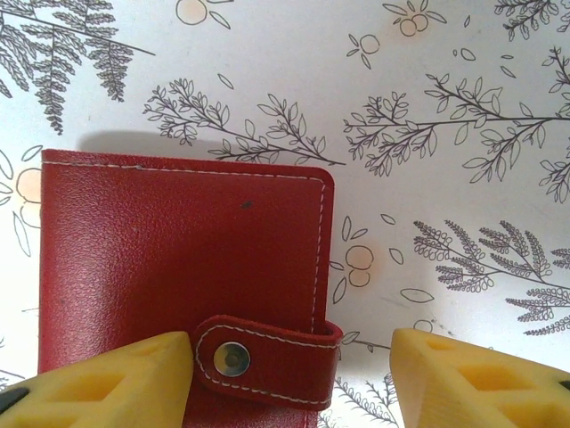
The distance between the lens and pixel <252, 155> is 10.3 centimetres.
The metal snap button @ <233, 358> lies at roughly 8.4 centimetres from the camera.
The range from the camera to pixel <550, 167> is 11.1 centimetres.
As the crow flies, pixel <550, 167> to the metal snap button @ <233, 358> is 11.3 centimetres.
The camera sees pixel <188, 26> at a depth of 9.8 centimetres.
